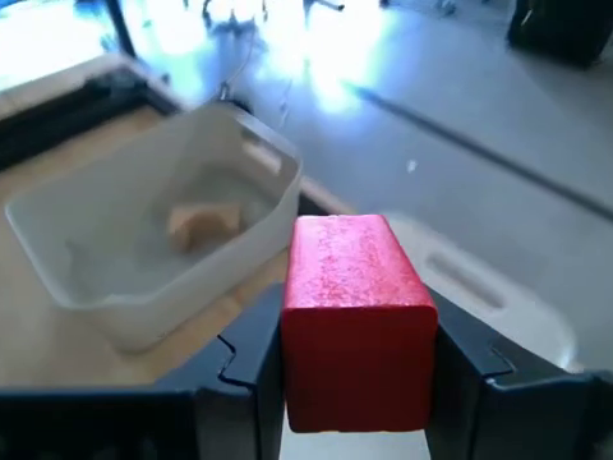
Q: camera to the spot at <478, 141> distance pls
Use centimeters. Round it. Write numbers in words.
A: one hundred ninety-eight centimetres
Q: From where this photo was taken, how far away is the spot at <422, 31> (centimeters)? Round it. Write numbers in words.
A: two hundred seventy-nine centimetres
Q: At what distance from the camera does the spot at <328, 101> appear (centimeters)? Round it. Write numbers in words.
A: two hundred twenty-four centimetres
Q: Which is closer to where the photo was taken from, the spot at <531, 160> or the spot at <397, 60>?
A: the spot at <531, 160>
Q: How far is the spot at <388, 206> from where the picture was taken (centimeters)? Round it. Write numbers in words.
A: one hundred sixty-nine centimetres
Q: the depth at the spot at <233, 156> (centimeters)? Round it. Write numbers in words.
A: forty-one centimetres
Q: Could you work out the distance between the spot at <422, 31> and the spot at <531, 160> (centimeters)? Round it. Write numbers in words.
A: one hundred forty centimetres
